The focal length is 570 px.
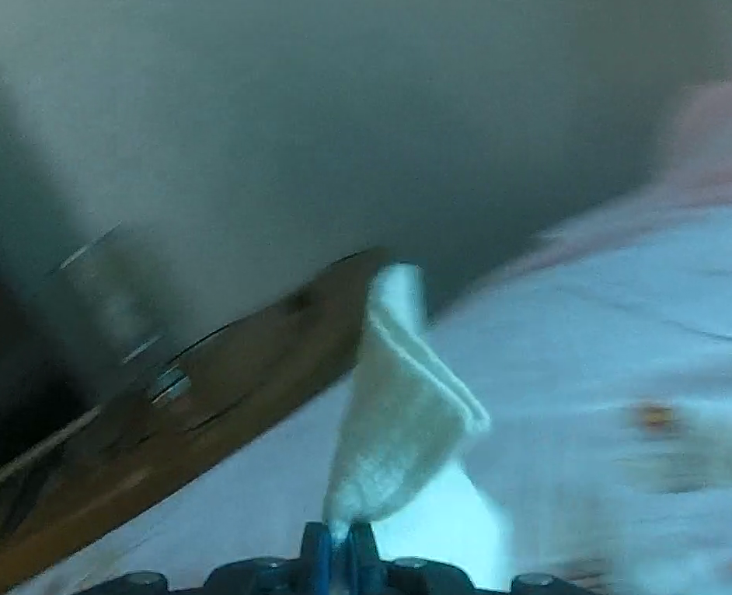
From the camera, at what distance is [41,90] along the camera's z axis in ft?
2.782

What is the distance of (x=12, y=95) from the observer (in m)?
0.835

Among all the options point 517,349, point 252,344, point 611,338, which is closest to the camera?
point 611,338

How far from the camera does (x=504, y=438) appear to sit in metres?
0.251

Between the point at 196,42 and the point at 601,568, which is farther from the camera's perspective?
the point at 196,42

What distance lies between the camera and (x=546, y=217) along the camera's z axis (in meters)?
1.095

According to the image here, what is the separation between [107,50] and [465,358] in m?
0.867

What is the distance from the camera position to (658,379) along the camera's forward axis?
0.754 ft

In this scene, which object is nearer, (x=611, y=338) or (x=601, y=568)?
(x=601, y=568)

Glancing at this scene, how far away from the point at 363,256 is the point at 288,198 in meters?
0.166

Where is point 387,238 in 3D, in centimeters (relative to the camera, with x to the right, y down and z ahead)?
(3.9, -10.8, 104.7)

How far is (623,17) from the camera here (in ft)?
3.389

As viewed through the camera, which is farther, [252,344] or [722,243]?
[252,344]

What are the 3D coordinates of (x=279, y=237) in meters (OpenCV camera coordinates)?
(-0.151, -0.107, 1.005)

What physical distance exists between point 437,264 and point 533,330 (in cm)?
76.1

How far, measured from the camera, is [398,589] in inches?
3.63

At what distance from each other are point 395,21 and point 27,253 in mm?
769

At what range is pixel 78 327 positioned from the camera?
2.591 ft

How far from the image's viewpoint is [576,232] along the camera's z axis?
1.346 feet

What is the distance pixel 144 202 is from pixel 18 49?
1.270 ft

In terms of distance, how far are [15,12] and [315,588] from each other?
1.098m

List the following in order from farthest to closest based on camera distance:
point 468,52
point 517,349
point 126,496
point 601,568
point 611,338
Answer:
point 468,52, point 126,496, point 517,349, point 611,338, point 601,568

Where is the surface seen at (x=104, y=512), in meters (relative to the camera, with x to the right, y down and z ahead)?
(-0.329, 0.259, 0.630)
